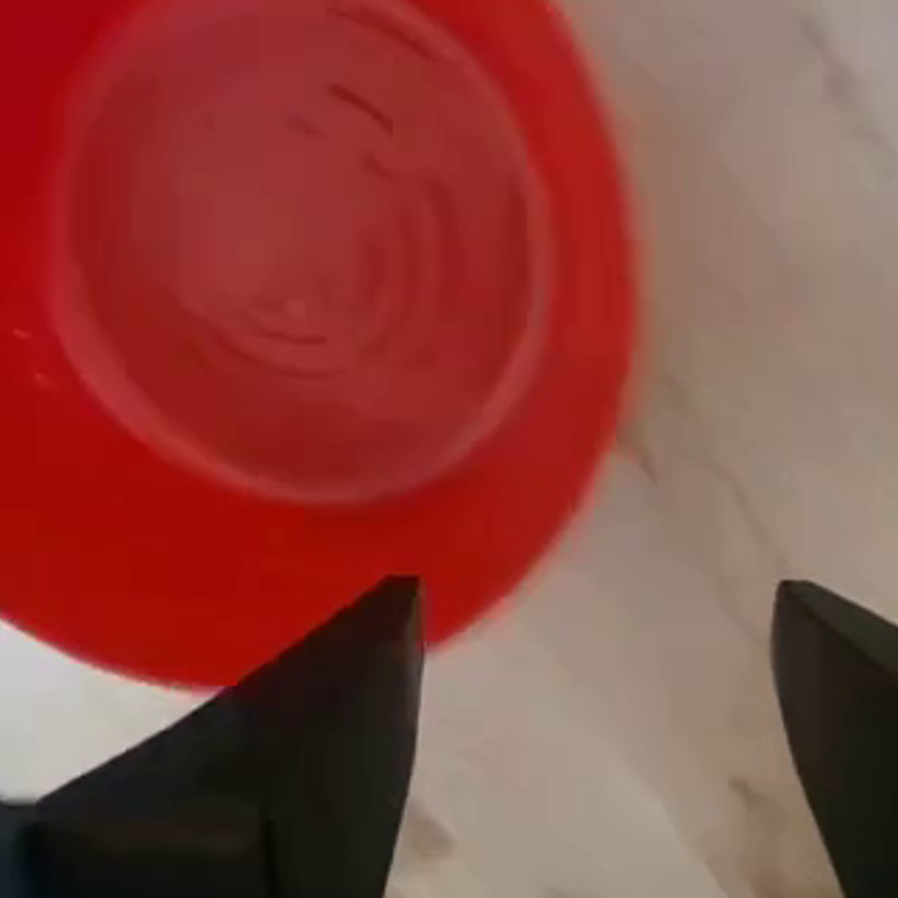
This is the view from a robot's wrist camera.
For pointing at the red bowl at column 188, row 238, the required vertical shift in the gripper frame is up.
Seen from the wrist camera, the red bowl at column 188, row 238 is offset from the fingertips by 6.9 cm left.
